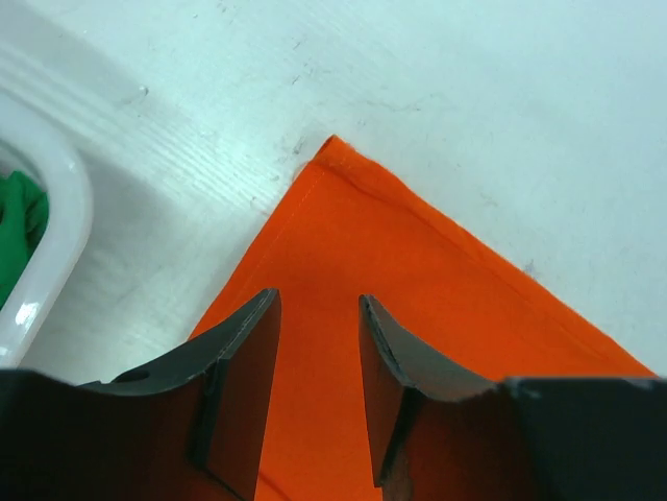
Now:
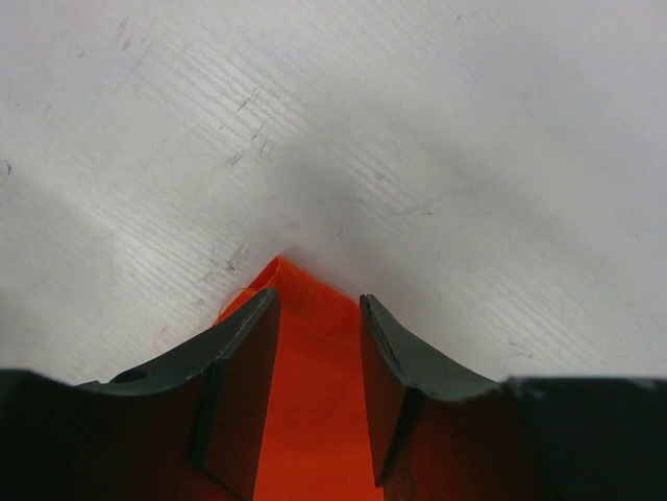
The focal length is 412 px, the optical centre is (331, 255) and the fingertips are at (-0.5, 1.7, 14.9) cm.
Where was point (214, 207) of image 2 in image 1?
[282, 111]
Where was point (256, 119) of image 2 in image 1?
[307, 53]
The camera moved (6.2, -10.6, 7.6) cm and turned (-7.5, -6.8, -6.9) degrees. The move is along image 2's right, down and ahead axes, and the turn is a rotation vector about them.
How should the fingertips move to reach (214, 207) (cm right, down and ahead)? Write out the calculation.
Match in image 1: (282, 111)
Lens distortion: small
With the camera's turn undone = (282, 111) rotated by (7.5, 6.8, 6.9) degrees = (352, 46)
Shift in y = 46 - 207 = -161 px
Pixels from centre = 46 - 255 = -209 px
Depth = (focal length * move down - pixels from centre * move ahead) / shift = (412 * (-10.6) - (-209) * 7.6) / (-161) = (-4367.2 - (-1588.4)) / (-161) = -2778.8 / (-161) = 17.3 cm
Right of the camera = (x - centre x) * depth / focal length = (214 - 331) * 17.3 / 412 = -4.9 cm
Down from the camera = (y - centre y) * depth / focal length = (207 - 255) * 17.3 / 412 = -2.0 cm
From the fingertips = (right, down, depth) - fingertips = (-4.9, -2.0, 17.3) - (-0.5, 1.7, 14.9) = (-4.4, -3.7, 2.4) cm
If I closed now, would that point be between the fingertips? no
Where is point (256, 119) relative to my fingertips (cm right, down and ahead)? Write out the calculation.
Match in image 1: (307, 53)
Lens distortion: small
With the camera's turn undone = (307, 53) rotated by (7.5, 6.8, 6.9) degrees = (386, -18)
Shift in y = -18 - 119 = -137 px
Pixels from centre = -18 - 255 = -273 px
Depth = (focal length * move down - pixels from centre * move ahead) / shift = (412 * (-10.6) - (-273) * 7.6) / (-137) = (-4367.2 - (-2074.8)) / (-137) = -2292.4 / (-137) = 16.7 cm
Right of the camera = (x - centre x) * depth / focal length = (256 - 331) * 16.7 / 412 = -3.0 cm
Down from the camera = (y - centre y) * depth / focal length = (119 - 255) * 16.7 / 412 = -5.5 cm
From the fingertips = (right, down, depth) - fingertips = (-3.0, -5.5, 16.7) - (-0.5, 1.7, 14.9) = (-2.5, -7.2, 1.8) cm
If I closed now, would that point be between the fingertips? no
